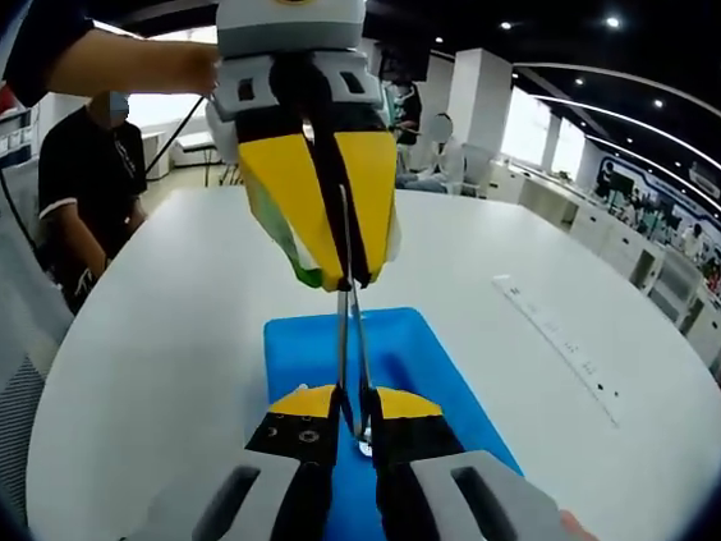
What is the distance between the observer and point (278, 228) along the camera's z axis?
0.320ft

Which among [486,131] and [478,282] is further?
[486,131]

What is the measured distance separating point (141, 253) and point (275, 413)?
1.254 ft

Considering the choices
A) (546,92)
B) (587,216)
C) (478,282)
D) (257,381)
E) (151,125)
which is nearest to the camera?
(257,381)

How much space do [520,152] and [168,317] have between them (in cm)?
538.2

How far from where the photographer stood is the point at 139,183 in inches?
27.30

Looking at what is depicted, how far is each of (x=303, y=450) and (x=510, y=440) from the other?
0.645 feet

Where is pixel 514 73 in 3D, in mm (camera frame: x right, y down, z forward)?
(2669, -3376, 3151)

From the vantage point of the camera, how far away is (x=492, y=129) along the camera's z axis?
3.409m

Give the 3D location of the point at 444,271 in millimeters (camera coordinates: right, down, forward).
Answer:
(124, 2, 386)

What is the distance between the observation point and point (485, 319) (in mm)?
304

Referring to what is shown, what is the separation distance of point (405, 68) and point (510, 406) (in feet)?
6.115

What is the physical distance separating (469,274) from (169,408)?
16.15 inches

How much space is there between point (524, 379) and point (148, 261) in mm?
489

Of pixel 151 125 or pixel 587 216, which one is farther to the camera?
pixel 151 125

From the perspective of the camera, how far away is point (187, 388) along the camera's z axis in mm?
170

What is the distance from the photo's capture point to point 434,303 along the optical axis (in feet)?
1.045

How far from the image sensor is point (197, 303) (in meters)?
0.253

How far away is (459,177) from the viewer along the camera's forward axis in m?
2.136

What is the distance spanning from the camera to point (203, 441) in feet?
0.451

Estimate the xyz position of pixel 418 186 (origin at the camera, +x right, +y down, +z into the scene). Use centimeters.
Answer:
(47.6, -68.8, 210.0)

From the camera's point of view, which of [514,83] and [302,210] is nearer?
[302,210]

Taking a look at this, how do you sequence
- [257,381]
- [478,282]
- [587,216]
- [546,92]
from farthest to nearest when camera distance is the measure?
[546,92] > [587,216] > [478,282] > [257,381]
